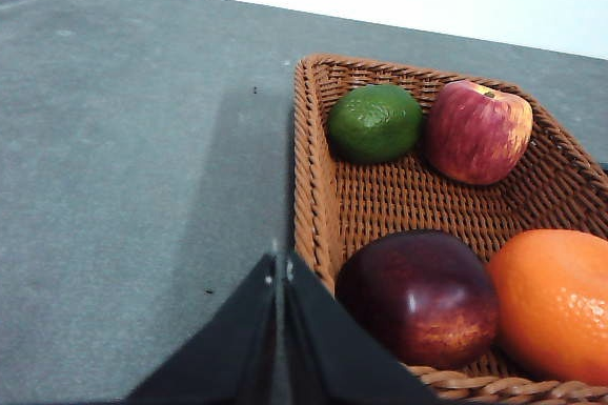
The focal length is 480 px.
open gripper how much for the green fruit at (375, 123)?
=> approx. 0.070 m
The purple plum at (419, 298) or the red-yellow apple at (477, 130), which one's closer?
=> the purple plum
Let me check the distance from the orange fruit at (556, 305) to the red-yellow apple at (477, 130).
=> approx. 0.148 m
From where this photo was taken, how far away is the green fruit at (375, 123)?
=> approx. 0.333 m
